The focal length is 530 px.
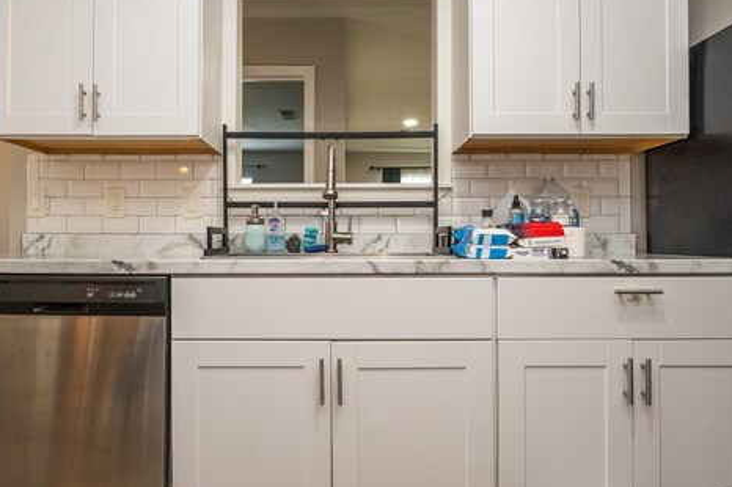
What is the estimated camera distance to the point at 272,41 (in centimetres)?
230

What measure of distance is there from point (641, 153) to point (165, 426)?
2.06 m

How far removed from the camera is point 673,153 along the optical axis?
2063mm

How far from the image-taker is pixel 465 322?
155 cm

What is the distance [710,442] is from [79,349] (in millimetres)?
1812

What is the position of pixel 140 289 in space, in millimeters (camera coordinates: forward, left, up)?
(1475, 641, -131)

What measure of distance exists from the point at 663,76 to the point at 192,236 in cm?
187

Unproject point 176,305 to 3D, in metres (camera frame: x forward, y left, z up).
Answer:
(1.51, 0.55, -0.18)

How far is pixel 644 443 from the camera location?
5.11ft

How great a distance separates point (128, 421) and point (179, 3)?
4.60 ft

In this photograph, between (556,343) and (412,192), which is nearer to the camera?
(556,343)

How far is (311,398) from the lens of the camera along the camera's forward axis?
152cm

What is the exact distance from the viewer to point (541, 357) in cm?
155

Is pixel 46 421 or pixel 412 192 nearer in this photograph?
pixel 46 421

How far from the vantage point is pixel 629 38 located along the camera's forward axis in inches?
75.7

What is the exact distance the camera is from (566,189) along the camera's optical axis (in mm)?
2238

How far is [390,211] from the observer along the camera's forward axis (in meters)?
2.23

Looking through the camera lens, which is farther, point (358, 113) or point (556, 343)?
point (358, 113)

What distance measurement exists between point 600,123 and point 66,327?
186 centimetres

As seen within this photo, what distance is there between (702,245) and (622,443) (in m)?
0.79

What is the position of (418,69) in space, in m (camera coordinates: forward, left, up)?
(2.30, -0.22, 0.75)
